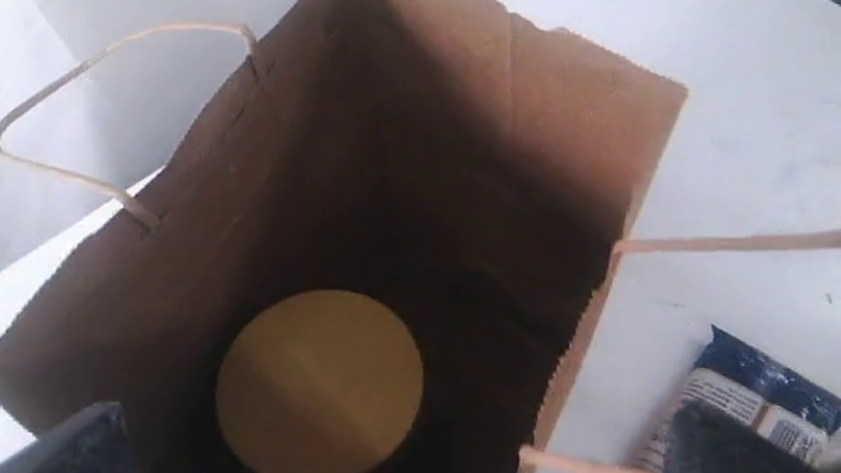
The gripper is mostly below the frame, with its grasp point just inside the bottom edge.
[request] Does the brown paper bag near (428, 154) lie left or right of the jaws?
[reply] right
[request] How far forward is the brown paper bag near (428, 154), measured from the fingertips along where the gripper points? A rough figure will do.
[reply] 0.24 m
